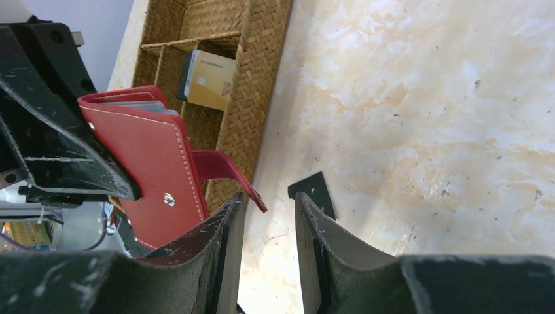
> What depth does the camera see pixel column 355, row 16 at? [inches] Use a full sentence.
Pixel column 355, row 16 lies at roughly 10.9 inches from the camera.
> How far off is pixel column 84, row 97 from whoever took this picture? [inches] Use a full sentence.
The distance between the lens and pixel column 84, row 97 is 6.5 inches.
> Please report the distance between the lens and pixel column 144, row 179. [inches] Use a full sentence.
Pixel column 144, row 179 appears at a camera distance of 6.4 inches.
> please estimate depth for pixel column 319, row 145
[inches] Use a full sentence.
The camera sees pixel column 319, row 145 at a depth of 11.2 inches.
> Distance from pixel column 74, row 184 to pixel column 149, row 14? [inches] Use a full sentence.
The real-world distance between pixel column 149, row 14 and pixel column 74, row 184 is approximately 14.3 inches.
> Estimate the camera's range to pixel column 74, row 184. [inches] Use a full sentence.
From where the picture was taken, pixel column 74, row 184 is about 7.4 inches away.
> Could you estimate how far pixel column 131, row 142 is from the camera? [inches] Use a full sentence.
From where the picture was taken, pixel column 131, row 142 is about 5.9 inches away.
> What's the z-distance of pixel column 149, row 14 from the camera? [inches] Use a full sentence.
Along the camera's viewing axis, pixel column 149, row 14 is 17.6 inches out.
